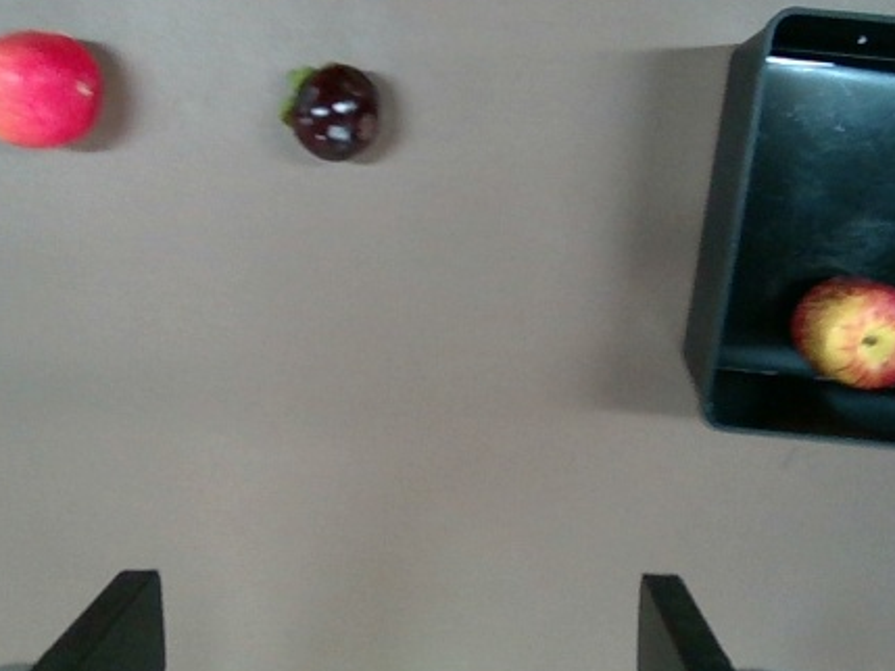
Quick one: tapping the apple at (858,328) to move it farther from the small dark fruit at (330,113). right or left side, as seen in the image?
left
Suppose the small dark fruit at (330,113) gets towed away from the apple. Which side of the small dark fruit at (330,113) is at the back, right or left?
right
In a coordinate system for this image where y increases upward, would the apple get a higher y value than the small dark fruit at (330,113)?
no
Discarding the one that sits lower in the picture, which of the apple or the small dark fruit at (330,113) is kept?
the small dark fruit
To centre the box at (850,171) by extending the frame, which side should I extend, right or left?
right
